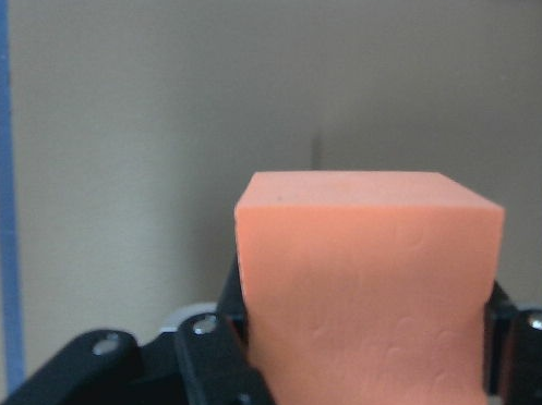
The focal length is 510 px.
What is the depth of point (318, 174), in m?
0.17
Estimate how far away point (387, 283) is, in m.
0.12
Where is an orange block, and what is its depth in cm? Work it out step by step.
Location: (369, 266)
Edge pixels: (243, 294), (489, 294)
Size in the image = 489 - 243 = 246 px
Physical size ≈ 5.9 cm
Distance = focal length * physical size / size in the image = 510 * 5.9 / 246 = 12.2 cm
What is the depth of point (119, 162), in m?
0.22
